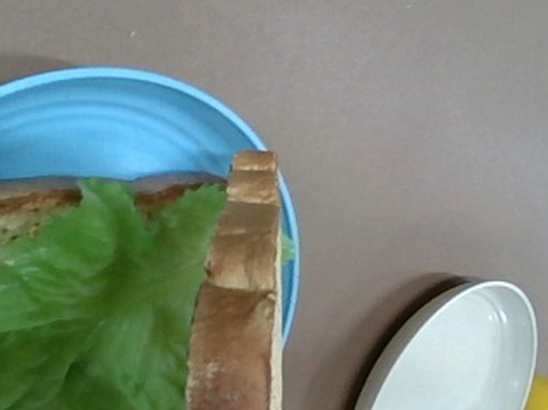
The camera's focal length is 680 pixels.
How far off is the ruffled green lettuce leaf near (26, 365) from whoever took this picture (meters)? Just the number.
0.229

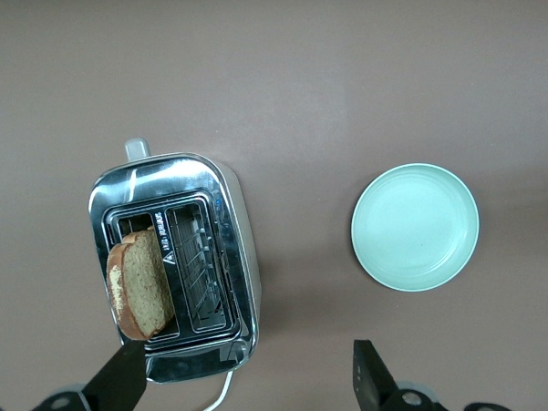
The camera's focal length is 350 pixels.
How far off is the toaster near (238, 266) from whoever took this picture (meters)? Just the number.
0.379

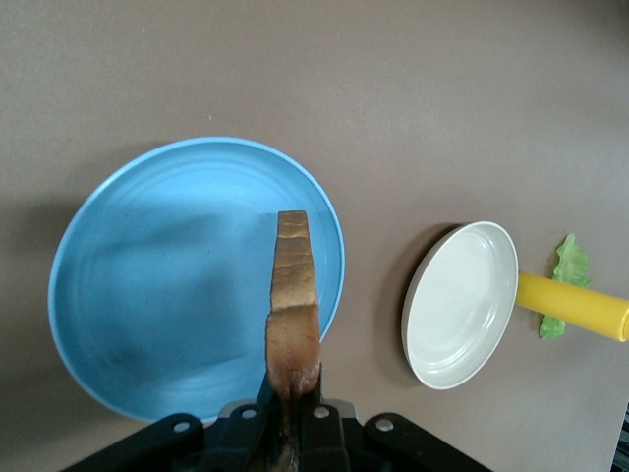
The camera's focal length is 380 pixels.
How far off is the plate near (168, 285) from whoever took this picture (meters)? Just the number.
0.256

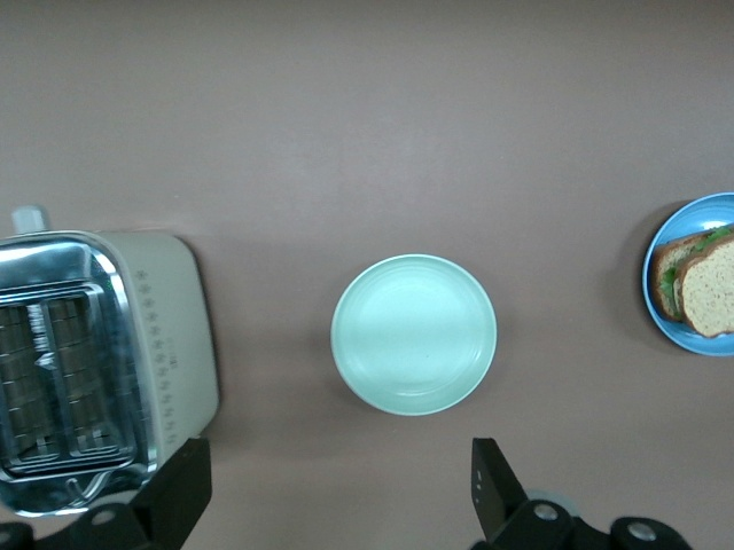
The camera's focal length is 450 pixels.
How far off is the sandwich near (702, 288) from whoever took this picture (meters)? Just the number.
0.510

